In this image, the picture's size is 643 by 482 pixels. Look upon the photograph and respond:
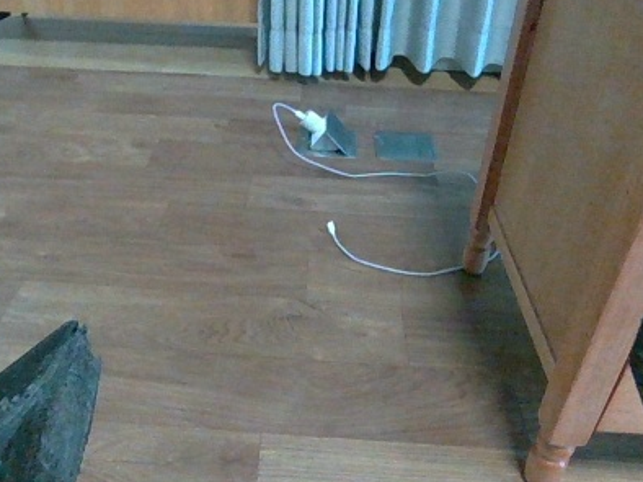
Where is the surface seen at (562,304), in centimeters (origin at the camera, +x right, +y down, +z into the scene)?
(23.3, 6.1, 64.4)

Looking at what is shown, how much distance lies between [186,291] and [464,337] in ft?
1.305

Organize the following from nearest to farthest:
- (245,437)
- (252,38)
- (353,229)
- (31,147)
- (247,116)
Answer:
(245,437) → (353,229) → (31,147) → (247,116) → (252,38)

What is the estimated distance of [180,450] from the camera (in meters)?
0.722

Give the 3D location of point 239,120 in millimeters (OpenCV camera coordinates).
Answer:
(-180, -263, 1405)

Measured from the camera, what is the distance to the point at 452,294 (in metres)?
0.980

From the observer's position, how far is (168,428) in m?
0.744

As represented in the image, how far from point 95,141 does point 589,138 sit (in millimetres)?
997

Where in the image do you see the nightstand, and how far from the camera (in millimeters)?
(619,144), 517 millimeters

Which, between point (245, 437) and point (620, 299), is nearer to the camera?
point (620, 299)

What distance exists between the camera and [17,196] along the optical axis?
43.67 inches

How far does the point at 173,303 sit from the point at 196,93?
0.730m

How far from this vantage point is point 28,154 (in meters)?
1.227

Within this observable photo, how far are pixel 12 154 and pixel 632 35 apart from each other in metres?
1.106

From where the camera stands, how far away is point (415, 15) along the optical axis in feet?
5.178

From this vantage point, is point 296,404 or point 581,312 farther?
point 296,404

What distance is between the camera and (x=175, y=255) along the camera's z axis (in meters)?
1.011

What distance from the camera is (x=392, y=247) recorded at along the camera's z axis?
1065 mm
